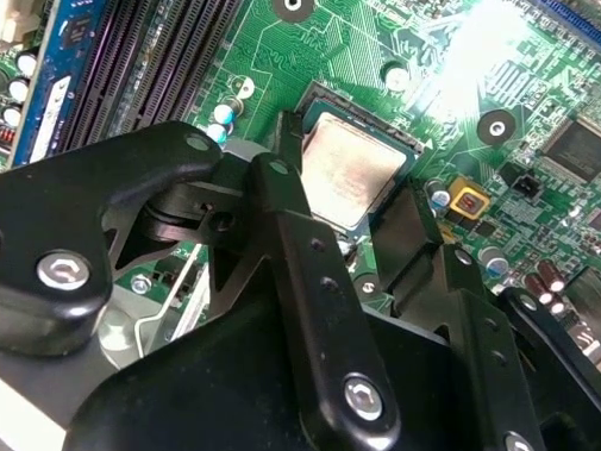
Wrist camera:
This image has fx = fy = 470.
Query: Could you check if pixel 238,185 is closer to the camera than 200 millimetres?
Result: yes
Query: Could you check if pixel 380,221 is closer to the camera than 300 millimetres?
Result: yes
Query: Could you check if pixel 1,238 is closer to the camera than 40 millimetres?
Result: no
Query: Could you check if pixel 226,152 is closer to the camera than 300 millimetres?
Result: yes
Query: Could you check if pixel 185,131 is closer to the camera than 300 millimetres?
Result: yes
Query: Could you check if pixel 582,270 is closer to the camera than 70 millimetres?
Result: no
